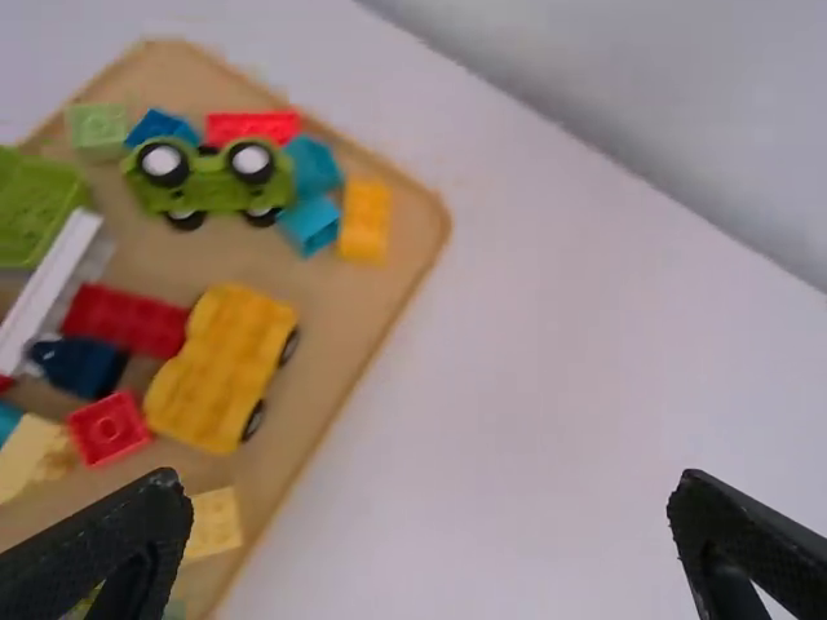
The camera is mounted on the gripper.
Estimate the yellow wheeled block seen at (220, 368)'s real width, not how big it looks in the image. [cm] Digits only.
5.4
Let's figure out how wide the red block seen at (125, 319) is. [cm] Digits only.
3.1
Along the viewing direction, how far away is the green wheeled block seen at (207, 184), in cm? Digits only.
29.8
